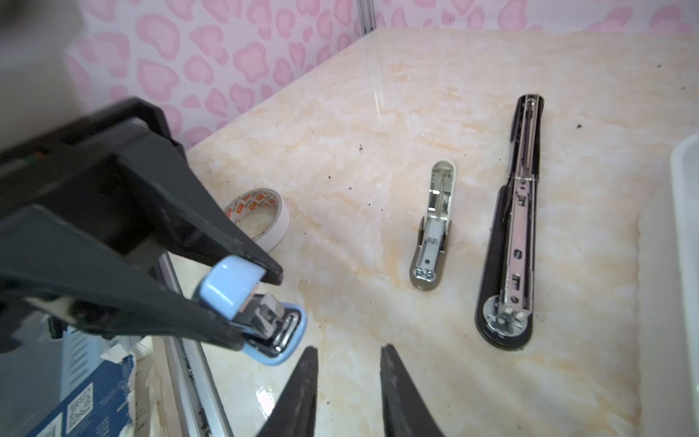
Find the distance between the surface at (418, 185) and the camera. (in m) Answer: Looks like 0.298 meters.
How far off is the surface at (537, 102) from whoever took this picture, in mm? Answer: Close to 288 millimeters.
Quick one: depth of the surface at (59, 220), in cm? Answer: That's 7.9 centimeters.
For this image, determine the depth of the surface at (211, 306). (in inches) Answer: It's roughly 3.7 inches from the lens.
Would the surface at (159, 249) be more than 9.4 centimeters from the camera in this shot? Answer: Yes
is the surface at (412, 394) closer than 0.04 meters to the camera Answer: No
